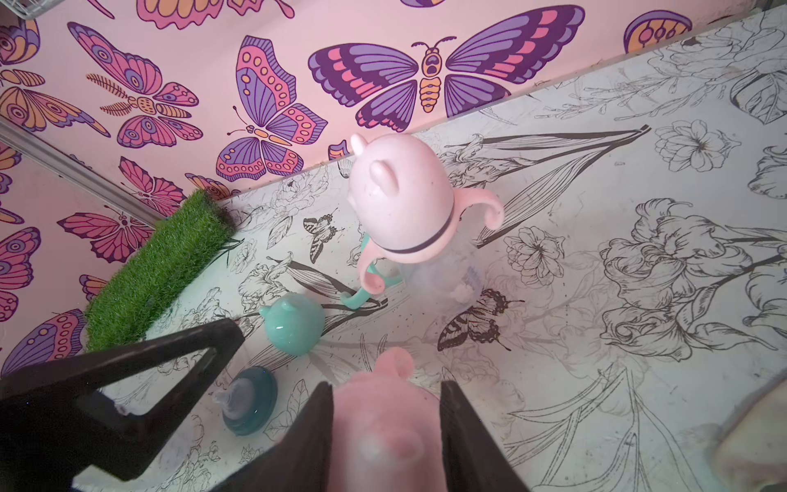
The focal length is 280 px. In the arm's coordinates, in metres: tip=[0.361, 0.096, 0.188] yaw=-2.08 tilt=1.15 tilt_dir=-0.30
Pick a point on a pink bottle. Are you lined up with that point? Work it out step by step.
Pink bottle: pixel (386, 446)
Where the gripper would land if lowered straight down: (408, 407)
Error right in the image ≈ -0.001 m
Error up in the image ≈ -0.013 m
Image right, in the arm's axes = (cos(yaw), sin(yaw)) = (cos(-2.08), sin(-2.08)) = (-0.487, -0.873)
Image up, in the arm's axes = (-sin(yaw), cos(yaw)) = (0.873, -0.487)
Move = error right * image right + error up * image up = -0.001 * (-0.487, -0.873) + (-0.013) * (0.873, -0.487) = (-0.011, 0.007) m
Target = tip + move = (0.361, 0.096) + (-0.011, 0.007) = (0.350, 0.103) m
Distance to move = sqrt((-0.011)^2 + 0.007^2) = 0.013 m
Lined up (within 0.02 m)? 0.013 < 0.02, so yes
